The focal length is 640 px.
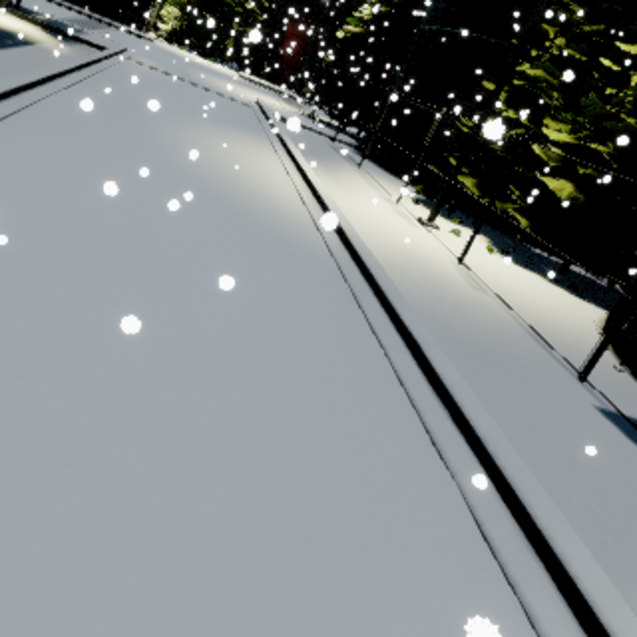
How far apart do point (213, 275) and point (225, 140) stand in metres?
11.7

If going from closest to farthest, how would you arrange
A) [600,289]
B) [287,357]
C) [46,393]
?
[46,393] < [287,357] < [600,289]

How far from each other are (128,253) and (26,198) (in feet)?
5.61

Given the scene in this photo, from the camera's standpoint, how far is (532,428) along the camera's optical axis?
8.63m

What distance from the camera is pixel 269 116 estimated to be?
27.6 metres

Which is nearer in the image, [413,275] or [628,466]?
[628,466]

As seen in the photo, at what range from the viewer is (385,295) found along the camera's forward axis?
33.3 feet

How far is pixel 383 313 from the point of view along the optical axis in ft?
32.3

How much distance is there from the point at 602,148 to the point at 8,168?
15346mm

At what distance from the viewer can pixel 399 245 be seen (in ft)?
49.6

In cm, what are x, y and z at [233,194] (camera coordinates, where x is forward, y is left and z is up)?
(1316, 181, 264)

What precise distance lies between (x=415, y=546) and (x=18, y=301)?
4.04 m

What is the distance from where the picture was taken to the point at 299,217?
13665 millimetres

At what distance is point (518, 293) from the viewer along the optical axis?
1527 cm

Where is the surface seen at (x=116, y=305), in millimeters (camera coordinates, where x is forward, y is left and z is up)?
(6478, 2136, 140)

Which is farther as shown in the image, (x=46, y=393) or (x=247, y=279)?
(x=247, y=279)

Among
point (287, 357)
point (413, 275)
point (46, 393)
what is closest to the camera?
point (46, 393)

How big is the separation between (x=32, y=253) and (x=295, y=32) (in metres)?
53.9

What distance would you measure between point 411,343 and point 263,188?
24.2 feet

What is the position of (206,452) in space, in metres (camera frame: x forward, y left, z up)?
(5.00, 0.90, -1.04)

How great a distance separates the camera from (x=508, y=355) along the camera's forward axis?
11.0 metres

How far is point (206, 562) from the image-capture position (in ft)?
13.2

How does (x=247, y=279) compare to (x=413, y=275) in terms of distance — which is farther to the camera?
(x=413, y=275)
